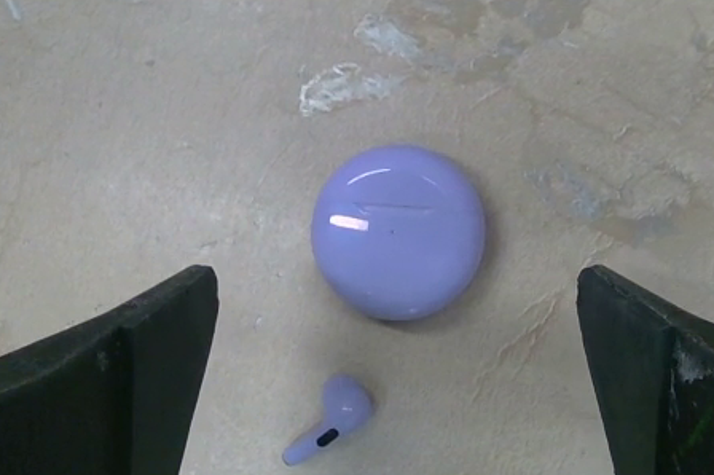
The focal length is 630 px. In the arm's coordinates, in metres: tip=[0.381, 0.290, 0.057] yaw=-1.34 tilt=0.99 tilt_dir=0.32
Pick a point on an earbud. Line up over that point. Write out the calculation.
Earbud: pixel (346, 400)
Where the gripper would land: (407, 279)
Error right in the image ≈ -0.018 m
Error up in the image ≈ -0.035 m
Image right, in the arm's axes = (cos(yaw), sin(yaw)) = (cos(-1.34), sin(-1.34)) = (0.229, -0.973)
Image up, in the arm's axes = (-sin(yaw), cos(yaw)) = (0.973, 0.229)
Move = error right · image right + error up · image up = -0.018 · (0.229, -0.973) + (-0.035) · (0.973, 0.229) = (-0.038, 0.009) m
Goal = tip + move = (0.381, 0.290) + (-0.038, 0.009) = (0.343, 0.299) m
Distance to move = √((-0.038)² + 0.009²) = 0.039 m
Already lined up (within 0.02 m)? 0.039 ≥ 0.02, so no
